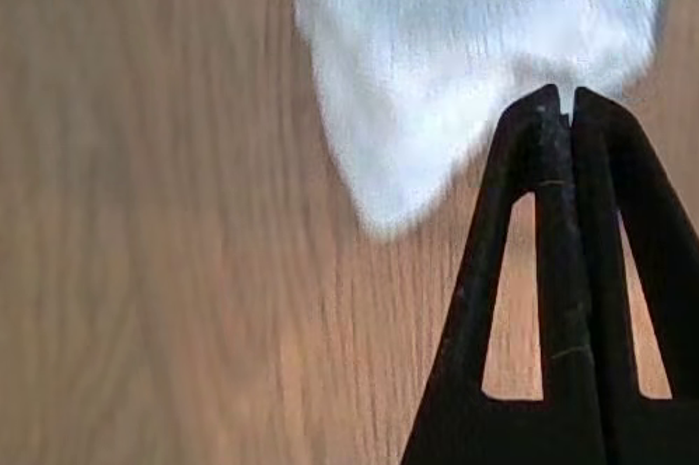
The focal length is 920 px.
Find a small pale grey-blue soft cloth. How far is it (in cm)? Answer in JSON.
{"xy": [458, 2], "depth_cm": 31.3}
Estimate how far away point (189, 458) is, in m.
0.462
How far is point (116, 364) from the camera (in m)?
0.436
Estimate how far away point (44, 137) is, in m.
0.389
